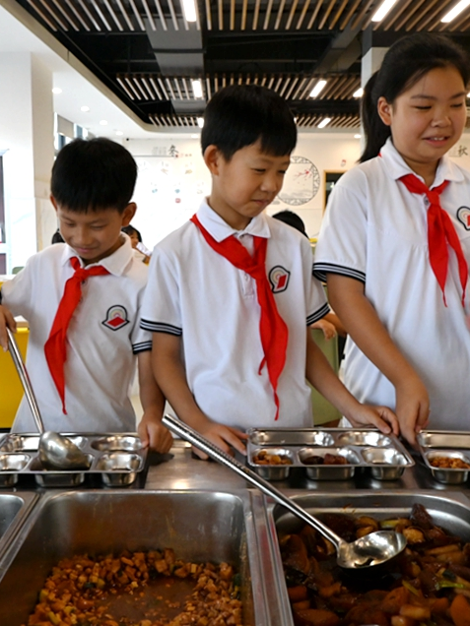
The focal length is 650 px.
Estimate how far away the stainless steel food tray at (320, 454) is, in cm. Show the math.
Endpoints: (246, 454), (410, 455)
Physical size ~ 31.4 cm
Size in pixels = sqrt((410 - 246)**2 + (455 - 454)**2) = 164 px
Depth = focal length * physical size / size in pixels = 650 * 31.4 / 164 = 124.5 cm
